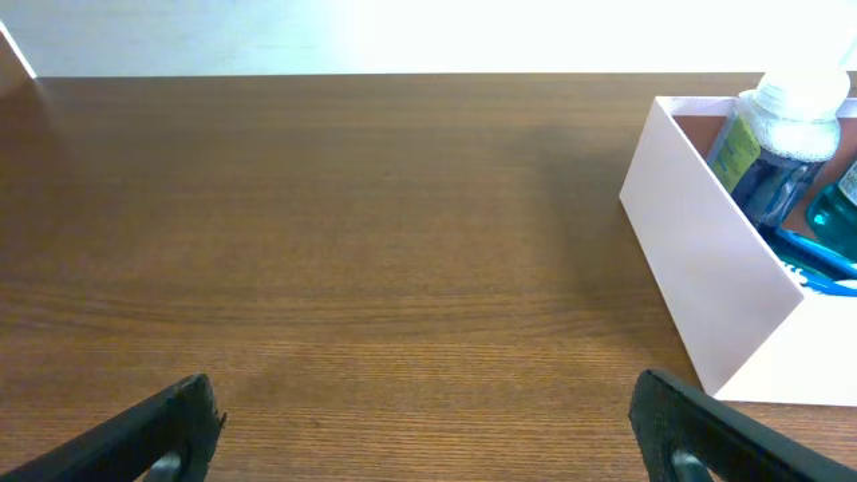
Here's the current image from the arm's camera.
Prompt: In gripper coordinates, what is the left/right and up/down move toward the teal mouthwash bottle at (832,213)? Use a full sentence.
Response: Aligning the claw with the teal mouthwash bottle at (832,213) in the gripper's own frame takes 30.8 cm to the right and 5.3 cm down.

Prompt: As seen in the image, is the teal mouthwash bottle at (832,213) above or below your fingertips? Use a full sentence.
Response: In the image, the teal mouthwash bottle at (832,213) is above the fingertips.

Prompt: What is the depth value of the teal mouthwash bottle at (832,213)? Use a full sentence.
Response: The photo places the teal mouthwash bottle at (832,213) at a depth of 33.0 cm.

